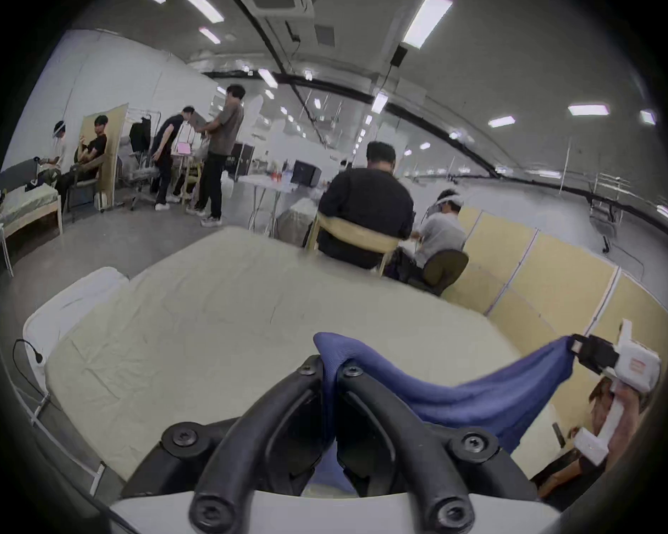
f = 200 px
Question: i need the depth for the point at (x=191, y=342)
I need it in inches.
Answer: 15.2 inches or so.

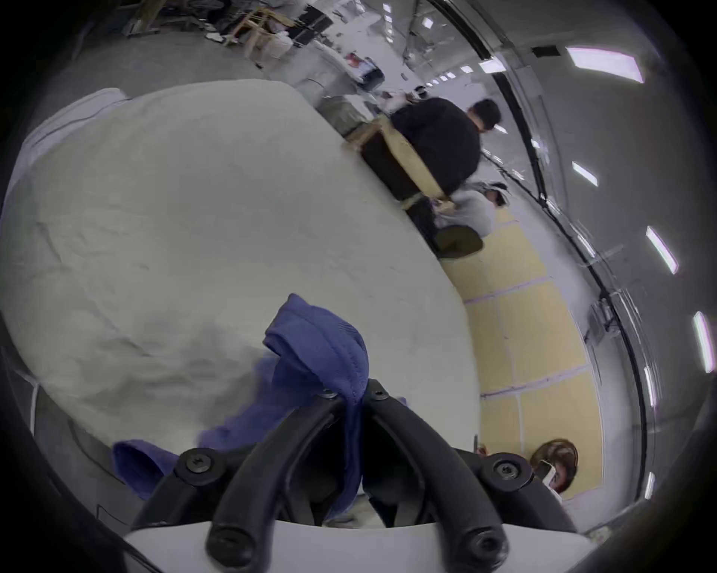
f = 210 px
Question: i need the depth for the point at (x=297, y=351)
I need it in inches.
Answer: 4.4 inches or so.

